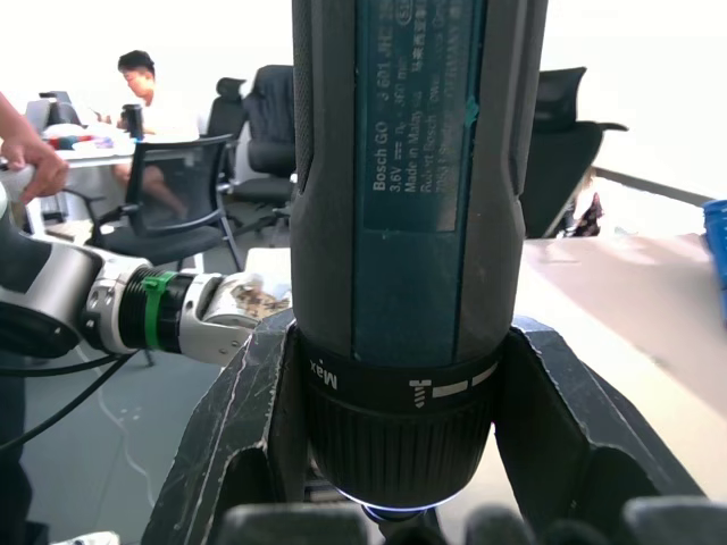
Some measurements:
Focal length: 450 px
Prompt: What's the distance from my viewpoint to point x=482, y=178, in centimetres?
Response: 6.1

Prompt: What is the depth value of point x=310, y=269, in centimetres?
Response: 6.8

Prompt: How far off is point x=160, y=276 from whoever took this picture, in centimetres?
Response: 31.6

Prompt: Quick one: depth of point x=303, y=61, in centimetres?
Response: 6.2

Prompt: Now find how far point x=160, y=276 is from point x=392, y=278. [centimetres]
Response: 29.4

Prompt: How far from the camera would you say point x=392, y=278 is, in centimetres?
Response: 6.3

